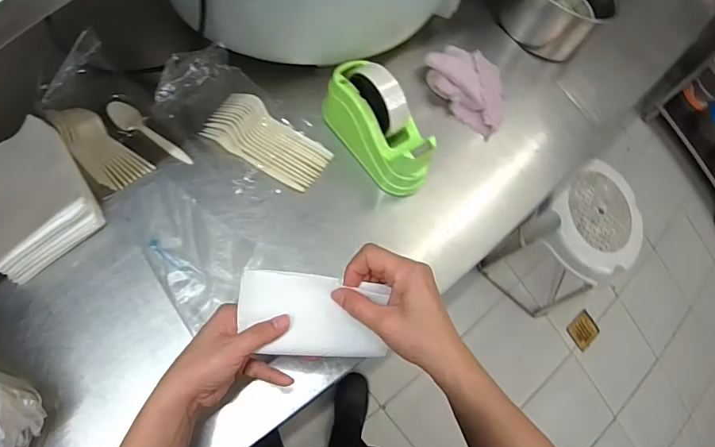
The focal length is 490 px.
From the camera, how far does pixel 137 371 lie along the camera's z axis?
0.462 meters

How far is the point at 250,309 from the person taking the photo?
385 mm

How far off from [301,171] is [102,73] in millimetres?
296

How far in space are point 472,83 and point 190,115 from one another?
36.2 centimetres

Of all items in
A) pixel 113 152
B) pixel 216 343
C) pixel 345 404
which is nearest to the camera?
pixel 216 343

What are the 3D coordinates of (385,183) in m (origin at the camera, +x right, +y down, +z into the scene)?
(0.034, -0.047, 0.581)

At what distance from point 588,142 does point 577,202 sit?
697 mm

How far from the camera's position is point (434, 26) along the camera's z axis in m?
0.691

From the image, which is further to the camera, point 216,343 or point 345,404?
point 345,404

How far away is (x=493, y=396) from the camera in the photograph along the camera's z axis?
1.197 ft

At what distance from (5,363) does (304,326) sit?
362 millimetres

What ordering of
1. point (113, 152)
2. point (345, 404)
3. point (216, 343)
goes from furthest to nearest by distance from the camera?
point (345, 404) > point (113, 152) > point (216, 343)

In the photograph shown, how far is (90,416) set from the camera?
0.436 m

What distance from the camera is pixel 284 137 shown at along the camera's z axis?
567 millimetres

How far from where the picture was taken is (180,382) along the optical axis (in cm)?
35.1

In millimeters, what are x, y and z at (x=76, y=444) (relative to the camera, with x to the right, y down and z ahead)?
(-299, 236, 423)

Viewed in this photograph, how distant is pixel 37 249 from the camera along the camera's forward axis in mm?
448

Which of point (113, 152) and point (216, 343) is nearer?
point (216, 343)

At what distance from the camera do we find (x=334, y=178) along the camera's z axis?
1.867 feet

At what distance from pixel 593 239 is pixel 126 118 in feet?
3.322

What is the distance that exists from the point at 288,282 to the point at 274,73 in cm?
31.8

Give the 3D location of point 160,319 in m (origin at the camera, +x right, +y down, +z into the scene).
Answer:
(-0.209, 0.101, 0.484)

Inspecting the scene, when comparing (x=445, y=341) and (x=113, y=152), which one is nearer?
(x=445, y=341)
